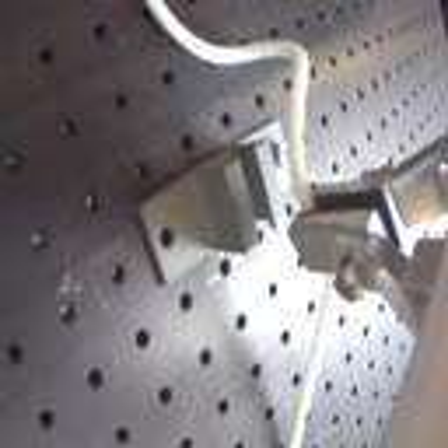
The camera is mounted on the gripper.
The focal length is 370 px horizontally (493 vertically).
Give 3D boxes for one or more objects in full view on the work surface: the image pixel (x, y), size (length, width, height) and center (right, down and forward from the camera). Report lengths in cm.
gray metal bracket: [218, 204], [8.3, 2.9, 2.8], [0.7, -1.0, 16.3] cm

